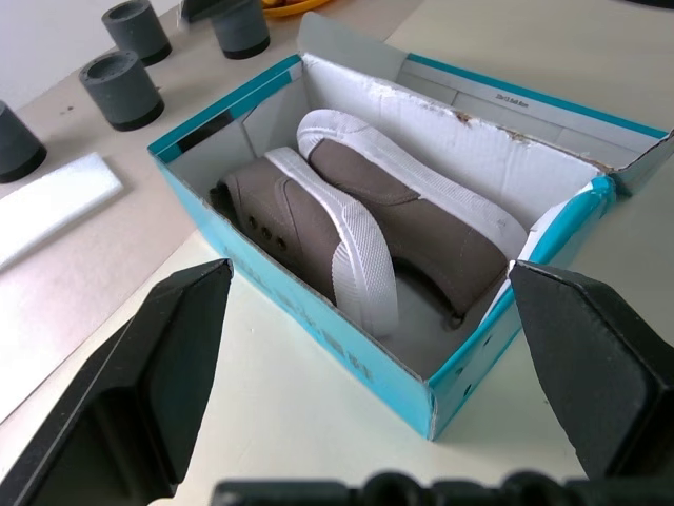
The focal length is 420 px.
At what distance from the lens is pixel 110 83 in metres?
0.395

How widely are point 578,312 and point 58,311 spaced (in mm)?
346

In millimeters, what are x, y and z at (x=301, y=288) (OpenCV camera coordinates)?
(-17, 15, 190)

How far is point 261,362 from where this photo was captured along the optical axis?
248 mm

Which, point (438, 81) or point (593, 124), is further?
point (438, 81)

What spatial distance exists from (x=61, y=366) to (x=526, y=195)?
318mm

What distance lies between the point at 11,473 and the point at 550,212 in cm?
20.1

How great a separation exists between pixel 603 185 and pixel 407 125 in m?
0.128

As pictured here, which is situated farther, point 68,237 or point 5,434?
point 68,237

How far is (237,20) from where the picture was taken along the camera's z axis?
454mm

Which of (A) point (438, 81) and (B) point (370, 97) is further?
(A) point (438, 81)

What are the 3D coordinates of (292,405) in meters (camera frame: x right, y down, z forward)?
(-0.026, 0.083, 0.229)

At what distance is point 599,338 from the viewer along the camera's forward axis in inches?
2.75

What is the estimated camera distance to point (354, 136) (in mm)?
271

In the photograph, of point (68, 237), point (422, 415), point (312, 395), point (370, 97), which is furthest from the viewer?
point (68, 237)

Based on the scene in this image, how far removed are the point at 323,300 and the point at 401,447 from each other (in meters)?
0.090

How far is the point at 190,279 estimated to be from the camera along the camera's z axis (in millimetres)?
83

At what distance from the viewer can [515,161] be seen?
23.2 centimetres

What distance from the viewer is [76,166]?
1.345ft

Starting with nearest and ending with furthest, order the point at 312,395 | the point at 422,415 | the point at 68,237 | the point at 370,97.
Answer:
the point at 422,415, the point at 312,395, the point at 370,97, the point at 68,237

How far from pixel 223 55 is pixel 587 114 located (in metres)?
0.411

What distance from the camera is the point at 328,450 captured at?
0.212 meters

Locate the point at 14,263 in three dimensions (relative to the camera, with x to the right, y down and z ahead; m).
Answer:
(-0.277, 0.007, 0.348)
